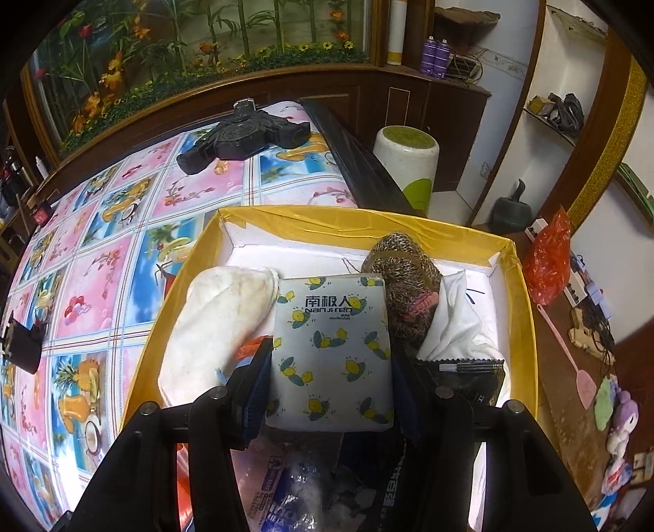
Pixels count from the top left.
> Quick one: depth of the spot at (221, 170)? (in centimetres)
I'd say 31.8 centimetres.
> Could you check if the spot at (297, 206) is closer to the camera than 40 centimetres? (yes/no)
Yes
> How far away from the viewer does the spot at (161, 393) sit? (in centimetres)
About 13.2 centimetres.
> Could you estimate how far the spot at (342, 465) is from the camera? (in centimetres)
Roughly 10.7 centimetres from the viewpoint.
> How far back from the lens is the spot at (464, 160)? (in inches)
Looks like 49.7 inches.
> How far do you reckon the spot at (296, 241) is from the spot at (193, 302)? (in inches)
Approximately 3.8 inches.
